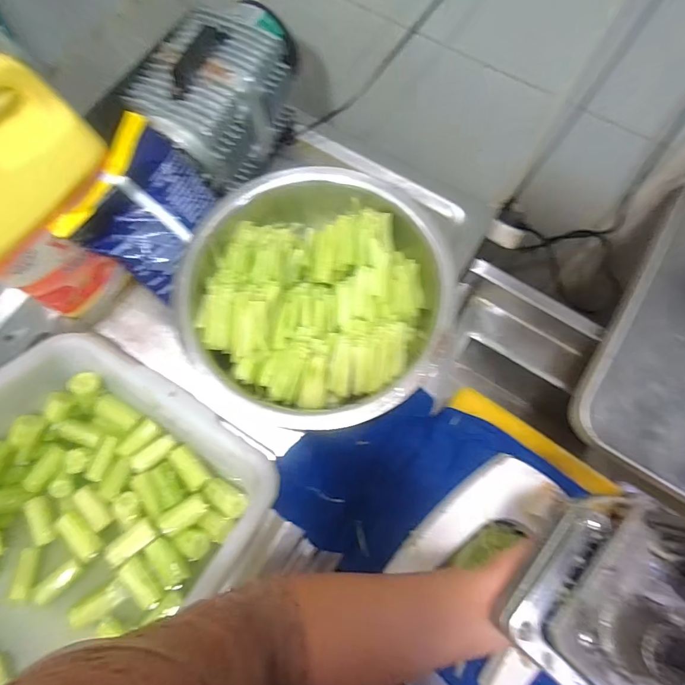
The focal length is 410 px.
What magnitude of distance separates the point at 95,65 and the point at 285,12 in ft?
1.03

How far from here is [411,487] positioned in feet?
1.68

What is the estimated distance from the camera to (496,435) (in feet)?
1.74

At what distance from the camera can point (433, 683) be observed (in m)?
0.49

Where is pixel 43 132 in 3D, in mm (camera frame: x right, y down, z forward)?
(-314, -220, 427)

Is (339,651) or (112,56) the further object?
(112,56)

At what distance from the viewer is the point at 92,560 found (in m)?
0.53

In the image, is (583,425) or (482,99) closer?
(583,425)

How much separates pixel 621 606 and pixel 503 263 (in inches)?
27.56

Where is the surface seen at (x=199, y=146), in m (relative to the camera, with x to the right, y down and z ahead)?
(-0.184, -0.253, 0.526)

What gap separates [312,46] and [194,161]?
344mm

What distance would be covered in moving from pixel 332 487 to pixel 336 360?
16.3 cm

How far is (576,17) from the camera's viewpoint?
479 mm

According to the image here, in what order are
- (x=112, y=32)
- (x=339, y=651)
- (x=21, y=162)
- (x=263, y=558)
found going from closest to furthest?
(x=339, y=651)
(x=21, y=162)
(x=263, y=558)
(x=112, y=32)

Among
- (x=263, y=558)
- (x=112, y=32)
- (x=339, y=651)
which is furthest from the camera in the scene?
(x=112, y=32)

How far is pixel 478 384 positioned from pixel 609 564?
1.380 ft

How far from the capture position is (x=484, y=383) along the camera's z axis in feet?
2.27

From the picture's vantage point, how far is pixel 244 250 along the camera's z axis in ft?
1.73

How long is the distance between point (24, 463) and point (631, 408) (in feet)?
2.55

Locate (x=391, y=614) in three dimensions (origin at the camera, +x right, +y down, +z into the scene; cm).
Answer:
(3.7, 20.4, 30.5)

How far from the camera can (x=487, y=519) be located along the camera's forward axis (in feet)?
1.57

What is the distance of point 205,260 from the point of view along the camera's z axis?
52.7 cm

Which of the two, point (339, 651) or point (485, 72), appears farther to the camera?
point (485, 72)
